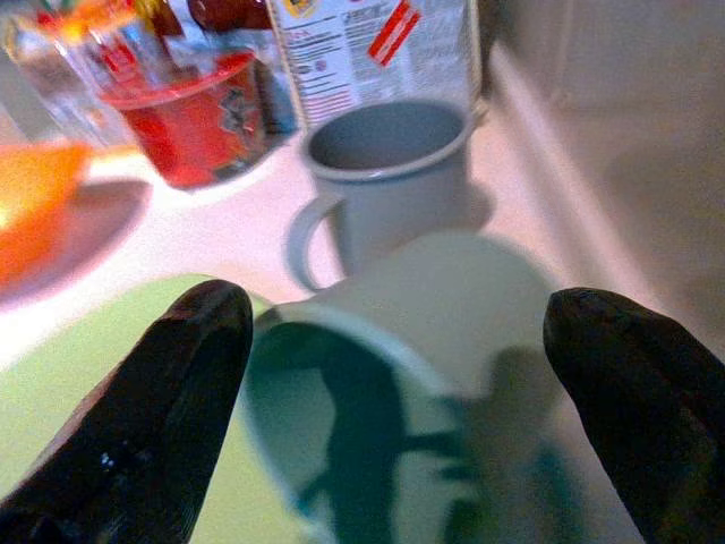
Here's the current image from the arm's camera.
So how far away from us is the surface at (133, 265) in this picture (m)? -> 0.318 meters
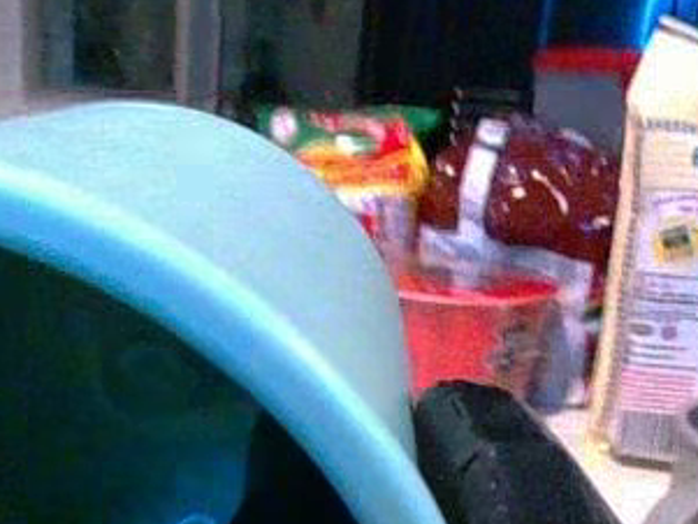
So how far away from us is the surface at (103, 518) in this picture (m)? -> 0.137 meters
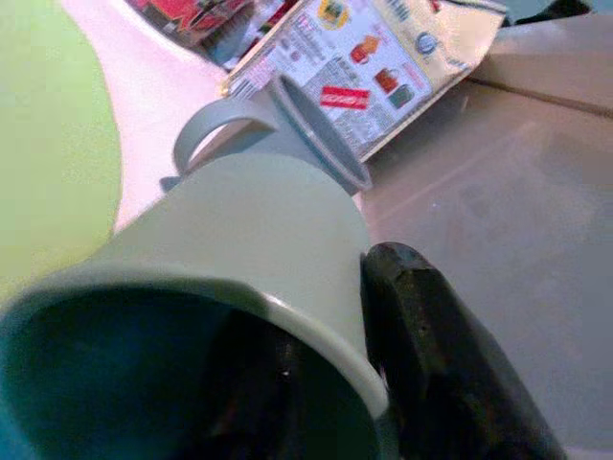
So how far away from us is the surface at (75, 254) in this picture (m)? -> 0.127 meters
